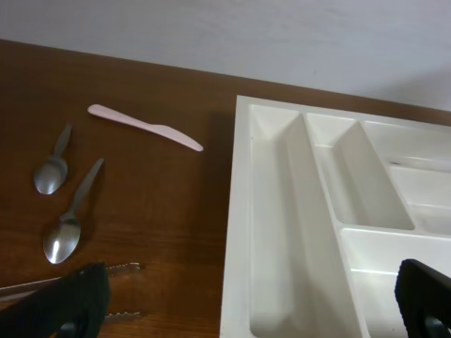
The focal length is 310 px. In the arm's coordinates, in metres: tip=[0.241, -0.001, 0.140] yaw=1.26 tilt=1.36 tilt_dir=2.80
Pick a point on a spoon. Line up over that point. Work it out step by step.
Spoon: pixel (60, 240)
Going straight down, the gripper lands: below the image
Gap right in the image ~ -0.139 m
Gap up in the image ~ 0.106 m
Image right, in the arm's axes = (cos(yaw), sin(yaw)) = (cos(1.26), sin(1.26)) = (0.306, 0.952)
Image up, in the arm's axes = (-sin(yaw), cos(yaw)) = (-0.952, 0.306)
Move = gap right * image right + gap up * image up = -0.139 * (0.306, 0.952) + 0.106 * (-0.952, 0.306) = (-0.143, -0.100) m
New position = tip + move = (0.241, -0.001) + (-0.143, -0.100) = (0.098, -0.101) m
Distance to move = sqrt((-0.143)**2 + (-0.100)**2) = 0.174 m
Lined up already (within 0.02 m)? 0.174 >= 0.02, so no
